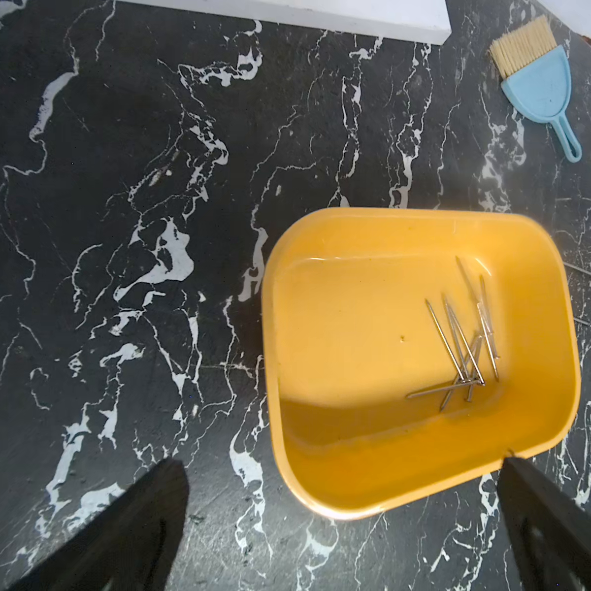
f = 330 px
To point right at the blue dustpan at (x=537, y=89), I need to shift 0.218 metres right and 0.108 metres up.
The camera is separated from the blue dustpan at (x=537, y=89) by 0.370 metres.
